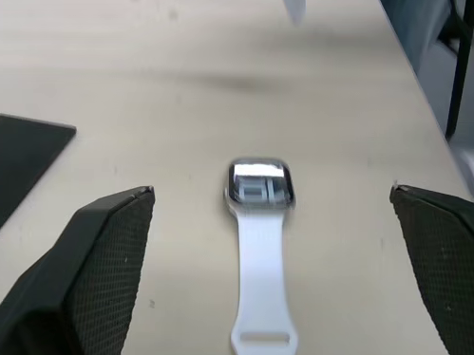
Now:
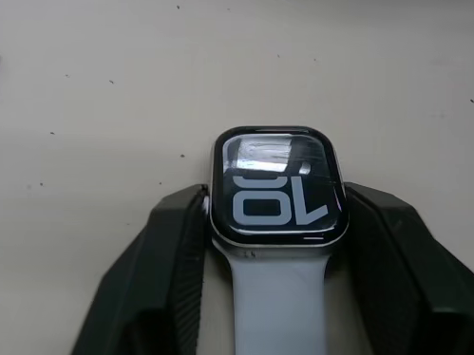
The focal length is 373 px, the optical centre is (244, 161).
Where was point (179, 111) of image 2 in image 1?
[201, 151]
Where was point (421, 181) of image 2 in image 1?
[333, 176]
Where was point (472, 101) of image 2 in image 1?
[360, 135]
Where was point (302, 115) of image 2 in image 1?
[268, 149]
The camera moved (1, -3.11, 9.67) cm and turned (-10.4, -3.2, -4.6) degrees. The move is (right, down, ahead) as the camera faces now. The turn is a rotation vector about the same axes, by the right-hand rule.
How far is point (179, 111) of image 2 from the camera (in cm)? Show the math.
Same point in image 1: (201, 151)
Lens distortion: small
Without the rotation = (201, 151) rotated by (10.4, 3.2, 4.6) degrees = (225, 80)
Disparity in x = 225 - 179 = 46 px
Pixels from centre = 225 - 244 = -19 px
Depth = (focal length * move right - pixels from centre * move ahead) / disparity = (373 * 1 - (-19) * 9.67) / 46 = (373 - (-183.73)) / 46 = 556.73 / 46 = 12.1 cm
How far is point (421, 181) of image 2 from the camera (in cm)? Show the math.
Same point in image 1: (333, 176)
Lens distortion: small
Without the rotation = (333, 176) rotated by (10.4, 3.2, 4.6) degrees = (357, 116)
Disparity in y = 116 - 181 = -65 px
Pixels from centre = 116 - 161 = -45 px
Depth = (focal length * move down - pixels from centre * move ahead) / disparity = (373 * (-3.11) - (-45) * 9.67) / (-65) = (-1160.03 - (-435.15)) / (-65) = -724.88 / (-65) = 11.2 cm
